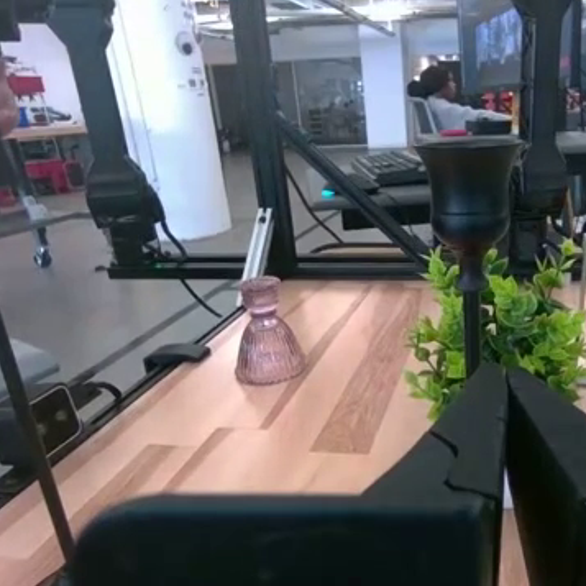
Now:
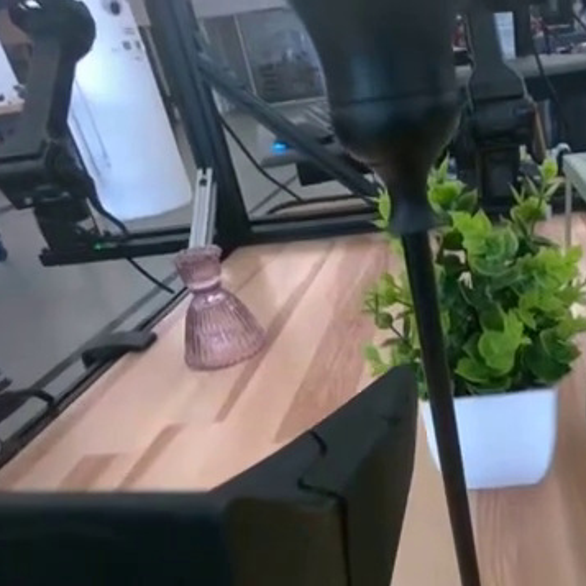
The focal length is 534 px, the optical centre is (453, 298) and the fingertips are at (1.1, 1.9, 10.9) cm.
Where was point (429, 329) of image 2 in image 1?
[473, 366]
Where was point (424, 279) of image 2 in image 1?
[474, 328]
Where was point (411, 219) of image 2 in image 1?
[470, 284]
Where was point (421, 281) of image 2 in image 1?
[472, 329]
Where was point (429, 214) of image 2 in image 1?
[480, 279]
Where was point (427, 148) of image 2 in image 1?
[486, 242]
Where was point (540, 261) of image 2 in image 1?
[553, 320]
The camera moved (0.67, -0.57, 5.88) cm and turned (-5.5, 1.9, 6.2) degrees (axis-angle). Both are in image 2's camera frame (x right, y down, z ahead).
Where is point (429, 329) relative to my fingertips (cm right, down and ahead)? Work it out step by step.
Match in image 1: (473, 366)
Lens distortion: small
Without the rotation = (473, 366) rotated by (5.5, -1.9, -6.2) degrees = (460, 313)
Parallax in x = 460 - 429 = 31 px
Pixels from centre = 460 - 453 = 7 px
Depth = (focal length * move right - pixels from centre * move ahead) / parallax = (534 * 0.67 - 7 * 5.88) / 31 = (357.78 - 41.16) / 31 = 316.62 / 31 = 10.2 cm
Right of the camera = (x - centre x) * depth / focal length = (429 - 453) * 10.2 / 534 = -0.5 cm
Down from the camera = (y - centre y) * depth / focal length = (329 - 298) * 10.2 / 534 = 0.6 cm
Offset = (right, down, depth) - fingertips = (-0.5, 0.6, 10.2) - (1.1, 1.9, 10.9) = (-1.6, -1.3, -0.7) cm
Is that point where the fingertips would close? maybe
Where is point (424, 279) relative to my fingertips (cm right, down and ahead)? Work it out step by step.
Match in image 1: (474, 328)
Lens distortion: small
Without the rotation = (474, 328) rotated by (5.5, -1.9, -6.2) degrees = (457, 275)
Parallax in x = 457 - 424 = 33 px
Pixels from centre = 457 - 453 = 4 px
Depth = (focal length * move right - pixels from centre * move ahead) / parallax = (534 * 0.67 - 4 * 5.88) / 33 = (357.78 - 23.52) / 33 = 334.26 / 33 = 10.1 cm
Right of the camera = (x - centre x) * depth / focal length = (424 - 453) * 10.1 / 534 = -0.5 cm
Down from the camera = (y - centre y) * depth / focal length = (279 - 298) * 10.1 / 534 = -0.4 cm
Offset = (right, down, depth) - fingertips = (-0.5, -0.4, 10.1) - (1.1, 1.9, 10.9) = (-1.6, -2.3, -0.8) cm
Is that point where the fingertips would close? no
